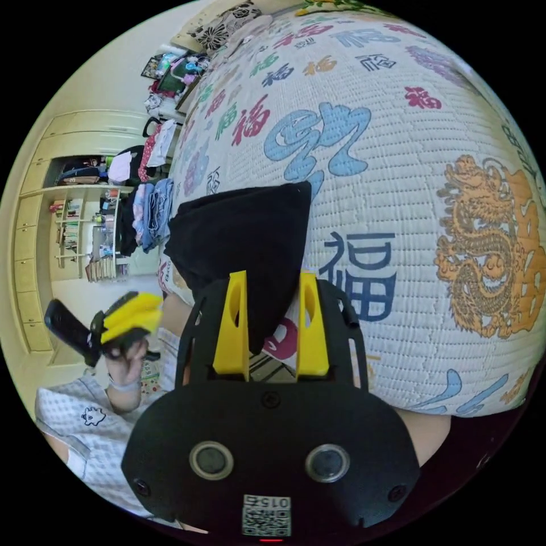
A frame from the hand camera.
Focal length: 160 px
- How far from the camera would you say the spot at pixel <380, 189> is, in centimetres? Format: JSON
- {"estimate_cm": 11.1}
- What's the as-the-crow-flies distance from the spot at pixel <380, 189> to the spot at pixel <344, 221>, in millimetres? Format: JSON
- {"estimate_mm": 46}
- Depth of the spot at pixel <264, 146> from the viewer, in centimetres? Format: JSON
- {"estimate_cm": 19.4}
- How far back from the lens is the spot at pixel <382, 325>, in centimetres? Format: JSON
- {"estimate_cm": 11.9}
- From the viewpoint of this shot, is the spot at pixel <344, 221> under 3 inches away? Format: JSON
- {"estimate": false}
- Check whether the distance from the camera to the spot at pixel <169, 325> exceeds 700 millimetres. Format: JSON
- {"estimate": false}
